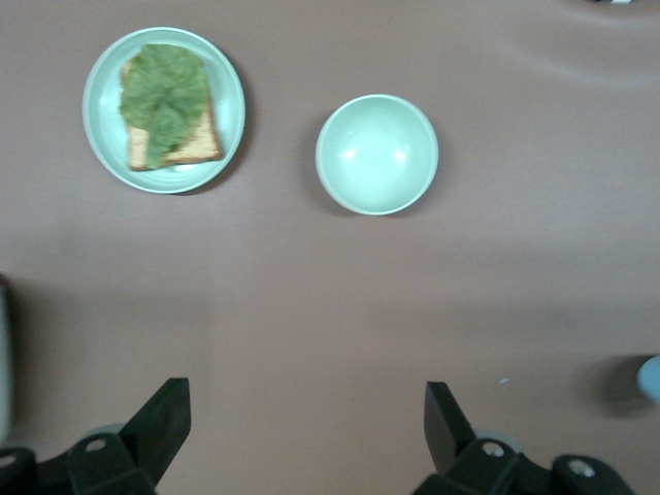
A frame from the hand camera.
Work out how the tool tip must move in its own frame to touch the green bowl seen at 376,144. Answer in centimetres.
6.3 to the right, 16.5 up, 34.3 forward
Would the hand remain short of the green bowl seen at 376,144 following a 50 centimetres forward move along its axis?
no
